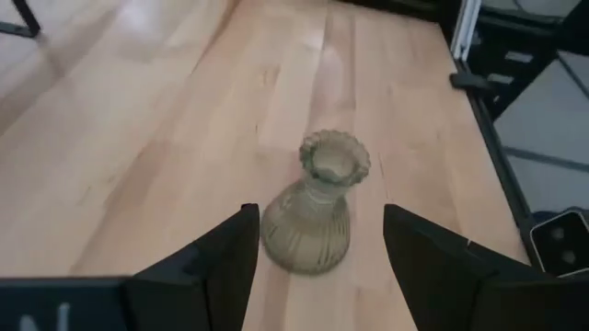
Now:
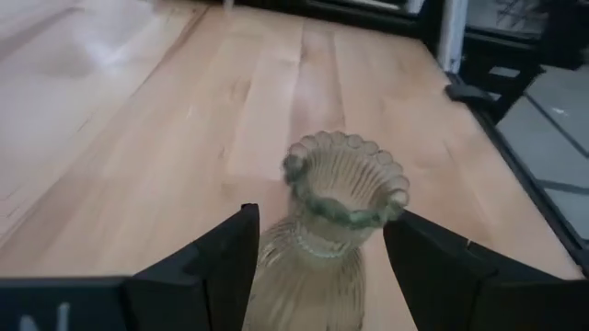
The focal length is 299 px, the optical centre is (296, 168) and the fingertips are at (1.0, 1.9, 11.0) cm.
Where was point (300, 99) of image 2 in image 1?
[320, 84]
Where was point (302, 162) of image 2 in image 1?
[310, 149]
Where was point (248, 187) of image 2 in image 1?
[275, 157]
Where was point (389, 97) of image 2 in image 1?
[397, 83]
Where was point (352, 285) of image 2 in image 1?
[341, 220]
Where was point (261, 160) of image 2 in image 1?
[286, 136]
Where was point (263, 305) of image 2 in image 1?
[281, 234]
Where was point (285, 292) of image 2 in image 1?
[295, 225]
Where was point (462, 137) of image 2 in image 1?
[454, 122]
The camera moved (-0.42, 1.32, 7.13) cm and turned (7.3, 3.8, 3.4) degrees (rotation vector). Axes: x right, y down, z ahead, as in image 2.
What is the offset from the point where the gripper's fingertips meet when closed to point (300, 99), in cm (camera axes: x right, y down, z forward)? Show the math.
In image 1: (320, 84)
Lens distortion: small
Corrected for the turn = (320, 84) rotated by (-7.3, -3.8, -3.4) degrees = (296, 123)
Parallax in y = 123 − 99 = 24 px
Pixels from centre = 123 − 168 = -45 px
Depth = (focal length × move down − pixels from centre × move ahead) ÷ parallax = (299 × 1.32 − (-45) × 7.13) ÷ 24 = (394.68 − (-320.85)) ÷ 24 = 715.53 ÷ 24 = 29.8 cm
Right of the camera = (x − centre x) × depth ÷ focal length = (300 − 296) × 29.8 ÷ 299 = 0.4 cm
Down from the camera = (y − centre y) × depth ÷ focal length = (99 − 168) × 29.8 ÷ 299 = -6.9 cm
Offset = (right, down, depth) − fingertips = (0.4, -6.9, 29.8) − (1.0, 1.9, 11.0) = (-0.6, -8.8, 18.8) cm
Would closing now pinch that exact spot? no
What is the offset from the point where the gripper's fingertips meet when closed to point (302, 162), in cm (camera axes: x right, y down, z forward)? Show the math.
In image 1: (310, 149)
Lens distortion: small
Corrected for the turn = (310, 149) rotated by (-7.3, -3.8, -3.4) degrees = (290, 187)
Parallax in y = 187 − 162 = 25 px
Pixels from centre = 187 − 168 = 19 px
Depth = (focal length × move down − pixels from centre × move ahead) ÷ parallax = (299 × 1.32 − 19 × 7.13) ÷ 25 = (394.68 − 135.47) ÷ 25 = 259.21 ÷ 25 = 10.4 cm
Right of the camera = (x − centre x) × depth ÷ focal length = (302 − 296) × 10.4 ÷ 299 = 0.2 cm
Down from the camera = (y − centre y) × depth ÷ focal length = (162 − 168) × 10.4 ÷ 299 = -0.2 cm
Offset = (right, down, depth) − fingertips = (0.2, -0.2, 10.4) − (1.0, 1.9, 11.0) = (-0.8, -2.1, -0.6) cm
Would closing now pinch that exact spot? no
